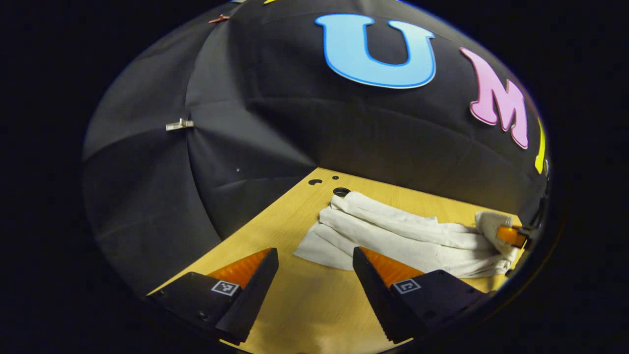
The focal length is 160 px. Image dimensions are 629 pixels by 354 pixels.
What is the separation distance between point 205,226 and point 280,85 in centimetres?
66.0

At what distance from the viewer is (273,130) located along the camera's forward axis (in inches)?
19.68

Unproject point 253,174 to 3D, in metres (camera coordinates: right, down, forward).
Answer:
(-0.229, -0.023, 0.563)

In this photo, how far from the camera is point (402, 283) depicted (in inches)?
2.50

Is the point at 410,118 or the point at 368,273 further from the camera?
the point at 410,118

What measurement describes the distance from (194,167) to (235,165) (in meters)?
0.161

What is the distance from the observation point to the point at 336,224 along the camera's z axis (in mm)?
311

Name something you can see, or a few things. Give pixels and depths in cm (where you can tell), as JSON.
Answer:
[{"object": "white trousers", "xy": [403, 236], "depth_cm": 28.6}, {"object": "wooden desk", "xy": [304, 305]}]

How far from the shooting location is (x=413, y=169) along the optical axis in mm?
425

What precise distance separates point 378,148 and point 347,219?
0.852 ft

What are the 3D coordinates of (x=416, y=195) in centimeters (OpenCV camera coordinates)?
(33.6, 6.0, 43.5)

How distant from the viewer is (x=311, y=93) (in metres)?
0.383

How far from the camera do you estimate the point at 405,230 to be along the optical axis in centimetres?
29.2

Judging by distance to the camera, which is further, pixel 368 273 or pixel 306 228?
pixel 306 228

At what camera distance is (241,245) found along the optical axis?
243 mm

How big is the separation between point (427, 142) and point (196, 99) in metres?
0.748

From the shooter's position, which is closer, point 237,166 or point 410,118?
point 410,118

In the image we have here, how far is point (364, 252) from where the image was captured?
0.413ft
